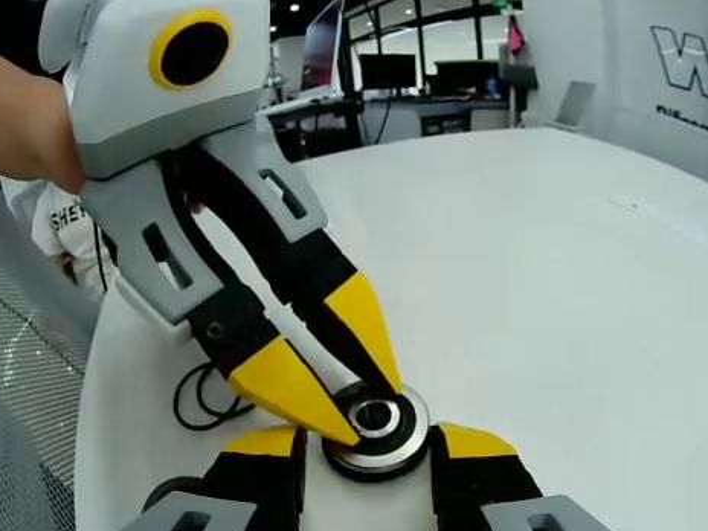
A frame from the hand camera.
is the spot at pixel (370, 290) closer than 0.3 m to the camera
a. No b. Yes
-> b
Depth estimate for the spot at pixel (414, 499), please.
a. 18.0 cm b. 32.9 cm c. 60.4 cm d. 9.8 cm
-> d
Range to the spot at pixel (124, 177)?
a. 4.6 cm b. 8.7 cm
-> b
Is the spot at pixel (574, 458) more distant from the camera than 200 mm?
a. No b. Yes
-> a
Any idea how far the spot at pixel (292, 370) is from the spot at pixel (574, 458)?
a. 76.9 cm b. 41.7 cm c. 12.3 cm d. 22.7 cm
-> c
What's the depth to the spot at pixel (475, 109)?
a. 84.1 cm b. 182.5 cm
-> b
